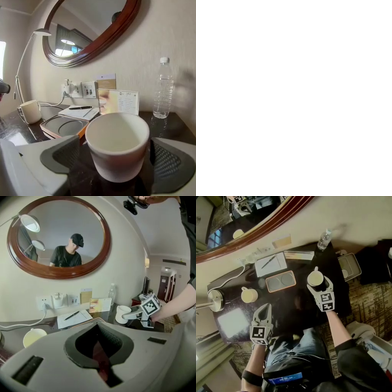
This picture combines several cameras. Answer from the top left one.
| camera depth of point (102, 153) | 5.8 cm |
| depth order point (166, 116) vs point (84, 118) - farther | Point (84, 118) |
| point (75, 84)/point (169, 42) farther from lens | Point (75, 84) |
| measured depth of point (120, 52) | 28.7 cm |
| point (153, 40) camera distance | 20.6 cm |
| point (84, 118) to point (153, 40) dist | 43.0 cm |
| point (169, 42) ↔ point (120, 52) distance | 21.4 cm |
